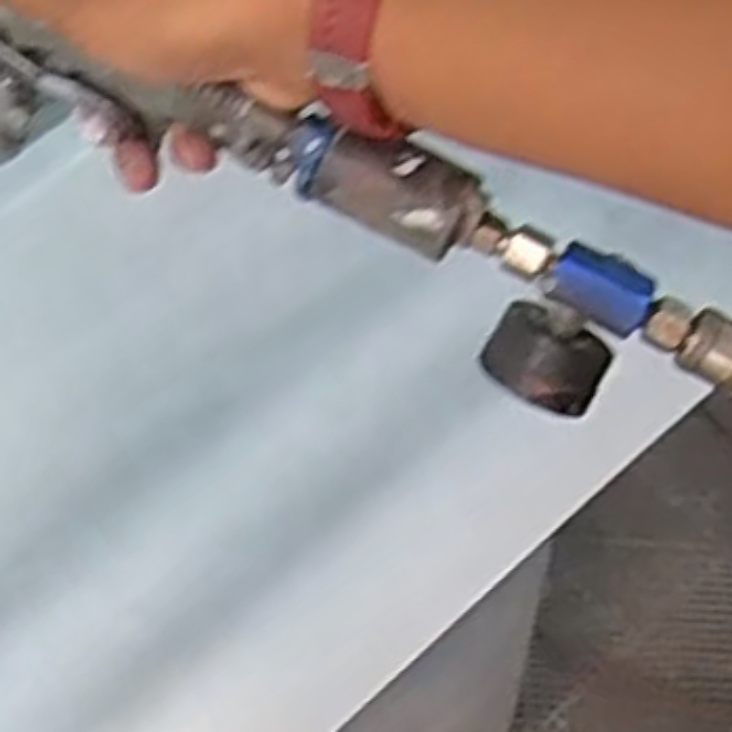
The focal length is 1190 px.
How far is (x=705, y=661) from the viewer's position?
159.3 centimetres

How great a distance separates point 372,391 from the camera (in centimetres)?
70.2

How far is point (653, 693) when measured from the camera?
1.57 meters

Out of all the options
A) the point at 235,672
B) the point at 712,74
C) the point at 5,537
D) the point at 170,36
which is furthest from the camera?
the point at 235,672

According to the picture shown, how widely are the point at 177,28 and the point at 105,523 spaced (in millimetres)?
339

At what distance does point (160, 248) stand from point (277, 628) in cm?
22.6

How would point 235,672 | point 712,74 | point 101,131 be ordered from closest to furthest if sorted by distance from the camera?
1. point 712,74
2. point 101,131
3. point 235,672

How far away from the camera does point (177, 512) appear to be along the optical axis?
656 millimetres

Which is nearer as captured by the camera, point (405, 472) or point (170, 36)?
point (170, 36)

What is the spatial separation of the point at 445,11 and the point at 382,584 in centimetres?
43.0

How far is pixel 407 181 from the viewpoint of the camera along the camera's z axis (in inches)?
15.86

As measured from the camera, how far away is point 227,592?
0.67 m

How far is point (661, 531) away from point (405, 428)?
1.05 m

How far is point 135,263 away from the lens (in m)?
0.63

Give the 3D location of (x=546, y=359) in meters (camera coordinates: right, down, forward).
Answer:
(0.059, -0.002, 0.400)

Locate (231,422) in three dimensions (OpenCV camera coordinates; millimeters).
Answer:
(-76, 32, 670)

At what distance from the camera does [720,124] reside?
31.2 cm

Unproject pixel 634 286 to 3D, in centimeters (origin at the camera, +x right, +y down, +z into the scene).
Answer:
(8.8, -2.7, 40.1)

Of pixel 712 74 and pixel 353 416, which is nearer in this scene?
pixel 712 74

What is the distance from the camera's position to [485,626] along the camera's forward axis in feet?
3.09

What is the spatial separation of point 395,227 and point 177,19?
0.10 meters

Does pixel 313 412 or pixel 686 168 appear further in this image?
pixel 313 412

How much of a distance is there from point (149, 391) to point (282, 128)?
0.26m
